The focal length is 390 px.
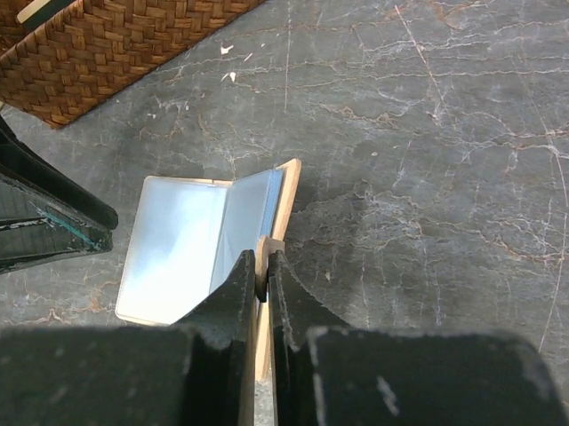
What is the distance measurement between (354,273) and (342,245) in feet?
0.057

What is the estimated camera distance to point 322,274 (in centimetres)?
22.2

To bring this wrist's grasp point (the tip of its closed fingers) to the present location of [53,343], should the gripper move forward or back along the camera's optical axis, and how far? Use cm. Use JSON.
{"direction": "back", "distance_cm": 11.7}

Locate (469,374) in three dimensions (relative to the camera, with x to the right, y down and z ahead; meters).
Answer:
(0.015, 0.013, 0.032)

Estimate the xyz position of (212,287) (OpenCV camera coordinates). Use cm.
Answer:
(-4.5, 4.7, 24.0)

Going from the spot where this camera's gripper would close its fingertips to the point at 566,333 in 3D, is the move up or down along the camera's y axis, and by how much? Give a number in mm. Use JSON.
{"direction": "down", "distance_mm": 36}

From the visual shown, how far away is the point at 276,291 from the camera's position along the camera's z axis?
0.333 feet

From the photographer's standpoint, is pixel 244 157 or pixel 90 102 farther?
pixel 90 102

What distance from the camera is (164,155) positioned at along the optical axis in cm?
28.5

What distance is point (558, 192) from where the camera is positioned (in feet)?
0.616

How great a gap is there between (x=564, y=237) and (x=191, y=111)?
24.0 cm

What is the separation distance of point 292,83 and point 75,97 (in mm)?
185

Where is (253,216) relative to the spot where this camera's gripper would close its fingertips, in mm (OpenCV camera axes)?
(-8, -16, 52)

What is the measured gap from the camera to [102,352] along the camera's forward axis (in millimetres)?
32

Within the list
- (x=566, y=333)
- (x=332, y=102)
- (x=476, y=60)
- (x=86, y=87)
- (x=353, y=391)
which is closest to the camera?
(x=353, y=391)

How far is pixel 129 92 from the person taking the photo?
31.4cm

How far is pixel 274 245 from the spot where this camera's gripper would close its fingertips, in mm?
9

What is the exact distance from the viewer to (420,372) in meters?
0.032

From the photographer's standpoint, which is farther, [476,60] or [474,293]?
[476,60]

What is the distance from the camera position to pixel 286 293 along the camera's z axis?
9.9cm

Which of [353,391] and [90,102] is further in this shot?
[90,102]

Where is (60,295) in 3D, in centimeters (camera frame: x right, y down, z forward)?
(-17.9, 6.6, 29.6)

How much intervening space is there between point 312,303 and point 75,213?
0.544 feet

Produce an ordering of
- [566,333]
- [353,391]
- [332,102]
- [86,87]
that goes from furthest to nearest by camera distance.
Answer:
1. [86,87]
2. [332,102]
3. [566,333]
4. [353,391]

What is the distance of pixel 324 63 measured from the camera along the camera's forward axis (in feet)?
0.823

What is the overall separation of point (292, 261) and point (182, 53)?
19.1 cm

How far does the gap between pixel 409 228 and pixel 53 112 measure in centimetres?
30.0
